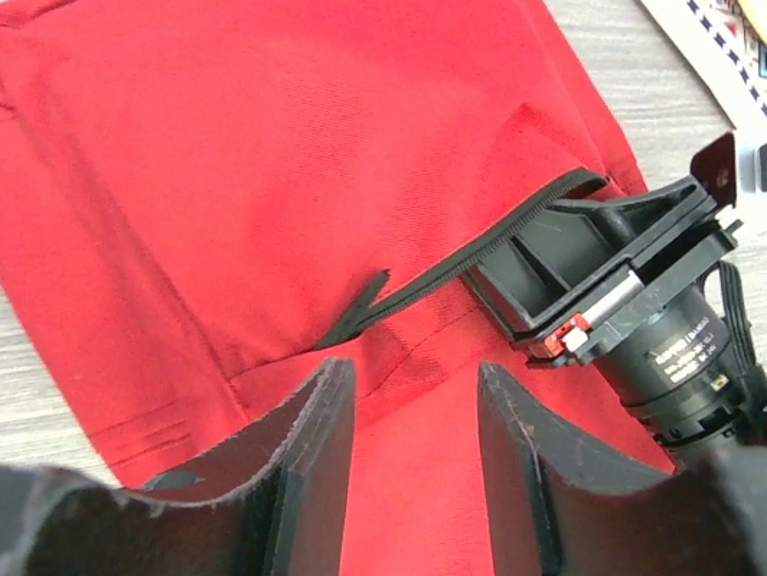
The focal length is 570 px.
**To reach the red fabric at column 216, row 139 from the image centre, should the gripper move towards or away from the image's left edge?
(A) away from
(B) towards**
(B)

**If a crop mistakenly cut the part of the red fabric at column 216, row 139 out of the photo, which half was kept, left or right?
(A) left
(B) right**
(B)

